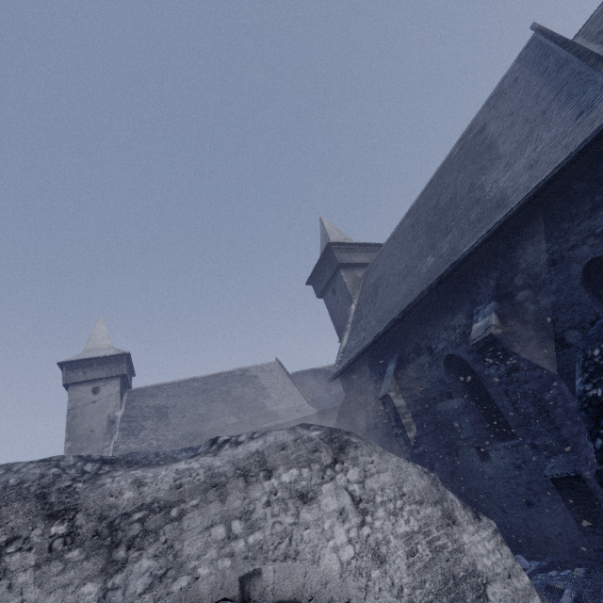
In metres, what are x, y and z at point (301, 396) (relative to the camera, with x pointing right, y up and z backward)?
(0.04, -7.48, -23.81)

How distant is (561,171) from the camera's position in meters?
6.16

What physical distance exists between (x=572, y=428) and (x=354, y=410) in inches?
358

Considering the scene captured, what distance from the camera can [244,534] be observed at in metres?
2.35

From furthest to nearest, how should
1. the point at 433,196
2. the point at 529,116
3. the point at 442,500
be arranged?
the point at 433,196 → the point at 529,116 → the point at 442,500

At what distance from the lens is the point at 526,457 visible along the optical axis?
7508 millimetres

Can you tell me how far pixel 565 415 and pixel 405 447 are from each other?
4.68 metres

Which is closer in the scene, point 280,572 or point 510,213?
point 280,572

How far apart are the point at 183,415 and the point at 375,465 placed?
834 inches

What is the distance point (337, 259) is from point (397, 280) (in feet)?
22.0

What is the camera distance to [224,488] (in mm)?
2500

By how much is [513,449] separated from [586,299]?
4.20m

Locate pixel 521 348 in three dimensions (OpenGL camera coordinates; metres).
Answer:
(5.05, -1.07, -6.92)

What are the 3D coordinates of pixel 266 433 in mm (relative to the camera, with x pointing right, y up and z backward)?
(-349, -1308, -2979)

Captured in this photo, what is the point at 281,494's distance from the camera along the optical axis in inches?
101

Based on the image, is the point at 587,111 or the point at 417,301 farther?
the point at 417,301

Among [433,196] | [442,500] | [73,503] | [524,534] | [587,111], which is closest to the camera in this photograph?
[73,503]

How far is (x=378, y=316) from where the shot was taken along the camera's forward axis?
42.9ft

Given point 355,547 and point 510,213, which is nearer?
point 355,547

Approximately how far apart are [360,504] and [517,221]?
7.51 metres

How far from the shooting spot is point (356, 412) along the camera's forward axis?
14141mm

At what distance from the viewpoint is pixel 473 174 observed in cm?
1002

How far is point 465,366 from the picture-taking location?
923 centimetres
